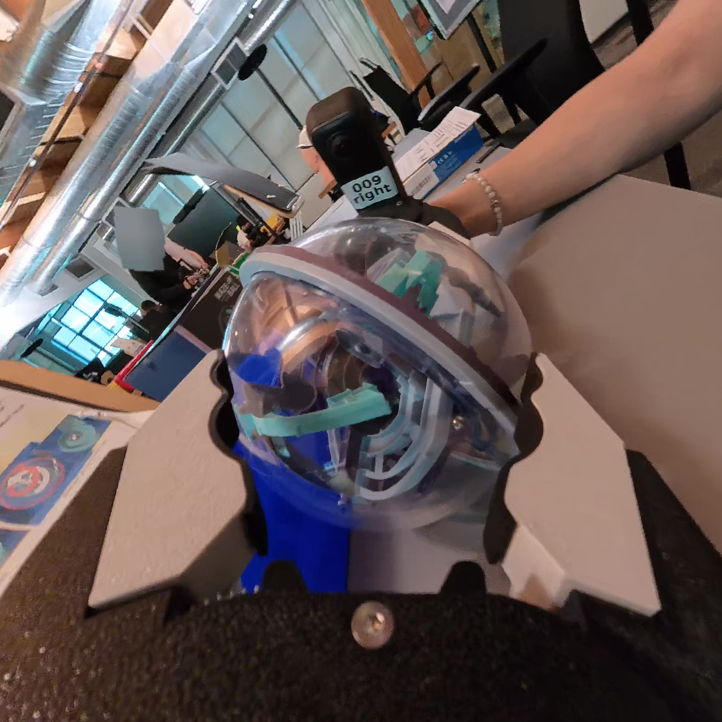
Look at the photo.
Given 0.2 meters, is pixel x=270, y=449 nearer the camera than that? Answer in JSON.
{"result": true}
Give me the range from the camera to pixel x=399, y=95. I need it in metres. Answer in JSON.
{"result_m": 2.960}
Of the maze ball seen at x=374, y=381 and pixel x=371, y=145, which lies nearer to the camera? Answer in JSON.
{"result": "maze ball seen at x=374, y=381"}
distance from the maze ball seen at x=374, y=381 to pixel x=315, y=283? I need it in metres. Answer in JSON.
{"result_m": 0.039}
Estimate the distance between the camera and pixel x=603, y=16. I need it in metres. Answer in JSON.
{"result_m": 3.055}
I need the actual distance from pixel x=487, y=455 to pixel x=399, y=95, not the on-screen one. I need it in metres. Answer in JSON.
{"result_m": 3.573}
Is it the case that pixel x=651, y=475 is closer to the camera than pixel x=487, y=455? Answer in JSON.
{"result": true}
